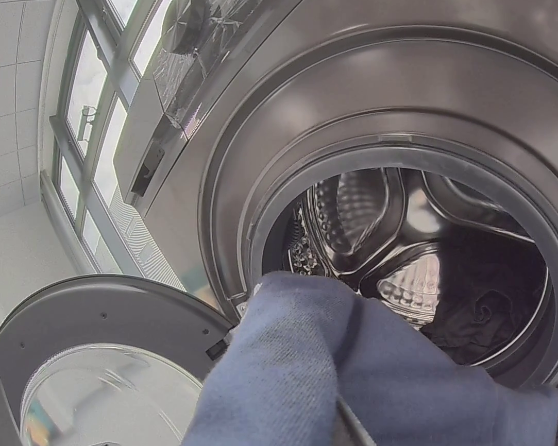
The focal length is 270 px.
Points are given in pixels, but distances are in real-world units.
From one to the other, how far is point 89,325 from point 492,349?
1.594 feet

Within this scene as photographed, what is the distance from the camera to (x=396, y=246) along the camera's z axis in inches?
18.76

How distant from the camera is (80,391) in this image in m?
0.234

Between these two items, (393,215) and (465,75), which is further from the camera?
(393,215)

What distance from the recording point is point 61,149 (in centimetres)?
211.5

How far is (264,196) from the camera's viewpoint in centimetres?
24.6

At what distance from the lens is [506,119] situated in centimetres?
12.0

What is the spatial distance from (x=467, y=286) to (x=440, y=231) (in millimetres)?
116

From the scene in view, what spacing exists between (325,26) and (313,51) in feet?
0.061

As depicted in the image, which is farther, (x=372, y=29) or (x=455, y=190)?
(x=455, y=190)

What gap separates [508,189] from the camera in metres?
0.129

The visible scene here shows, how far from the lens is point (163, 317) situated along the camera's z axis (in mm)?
299

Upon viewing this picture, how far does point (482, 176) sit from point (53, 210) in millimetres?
3749

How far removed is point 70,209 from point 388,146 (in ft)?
11.828

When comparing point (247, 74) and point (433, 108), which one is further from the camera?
point (247, 74)

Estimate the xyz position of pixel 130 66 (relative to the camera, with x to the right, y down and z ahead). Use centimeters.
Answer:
(-88.1, -93.3, 136.3)

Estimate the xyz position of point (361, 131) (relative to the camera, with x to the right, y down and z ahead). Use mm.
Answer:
(56, -64, 176)

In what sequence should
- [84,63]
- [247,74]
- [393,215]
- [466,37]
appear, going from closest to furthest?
[466,37], [247,74], [393,215], [84,63]

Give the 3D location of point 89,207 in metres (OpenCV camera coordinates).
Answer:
(-1.718, -0.162, 2.171)

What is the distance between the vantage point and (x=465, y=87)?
12.7cm

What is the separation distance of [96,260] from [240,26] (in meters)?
3.474

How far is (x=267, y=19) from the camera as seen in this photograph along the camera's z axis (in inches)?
6.68

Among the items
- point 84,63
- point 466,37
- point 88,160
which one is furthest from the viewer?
point 88,160
